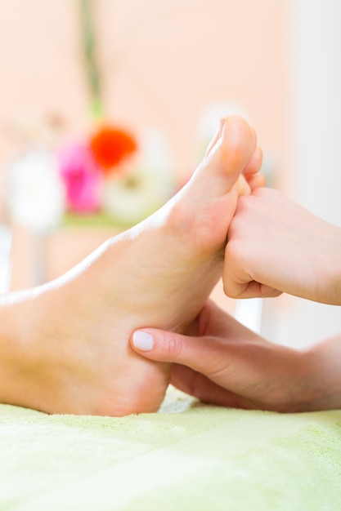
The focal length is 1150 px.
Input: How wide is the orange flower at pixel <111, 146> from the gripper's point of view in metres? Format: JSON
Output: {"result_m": 0.07}
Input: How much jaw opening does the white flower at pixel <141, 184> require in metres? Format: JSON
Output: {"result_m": 0.10}
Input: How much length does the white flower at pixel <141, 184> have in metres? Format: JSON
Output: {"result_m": 0.15}
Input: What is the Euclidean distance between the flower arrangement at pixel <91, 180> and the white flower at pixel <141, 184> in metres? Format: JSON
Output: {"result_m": 0.09}
